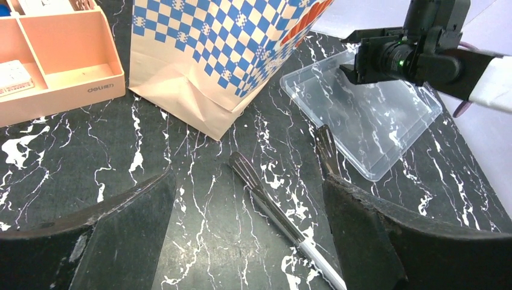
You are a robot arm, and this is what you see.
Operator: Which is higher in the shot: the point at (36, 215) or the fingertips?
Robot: The fingertips
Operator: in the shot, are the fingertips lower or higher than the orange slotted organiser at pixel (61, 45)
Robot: Lower
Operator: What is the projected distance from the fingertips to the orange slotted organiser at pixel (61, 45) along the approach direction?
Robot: 21.7 cm
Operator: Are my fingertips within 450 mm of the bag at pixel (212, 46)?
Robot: Yes
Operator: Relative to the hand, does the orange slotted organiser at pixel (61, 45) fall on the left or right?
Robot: Left
